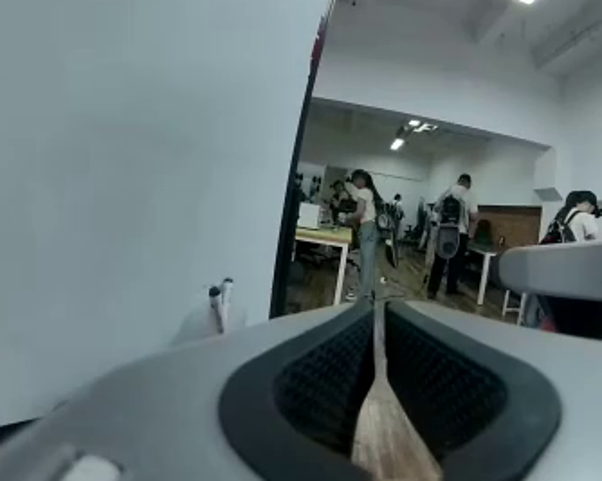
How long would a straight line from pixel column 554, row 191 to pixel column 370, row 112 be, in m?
2.381 m
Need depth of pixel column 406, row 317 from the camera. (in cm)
9.8 cm
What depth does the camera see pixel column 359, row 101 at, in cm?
250.2 cm
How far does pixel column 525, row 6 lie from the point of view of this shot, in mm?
1378 mm
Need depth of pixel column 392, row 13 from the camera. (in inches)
87.0 in
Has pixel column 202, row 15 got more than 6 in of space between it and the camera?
yes
